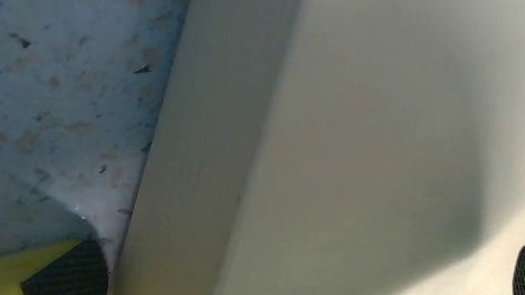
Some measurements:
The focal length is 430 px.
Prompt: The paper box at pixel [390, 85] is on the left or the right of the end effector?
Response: Right.

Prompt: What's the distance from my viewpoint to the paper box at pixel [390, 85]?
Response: 3 in.

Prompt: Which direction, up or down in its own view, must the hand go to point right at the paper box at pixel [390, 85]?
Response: Up.

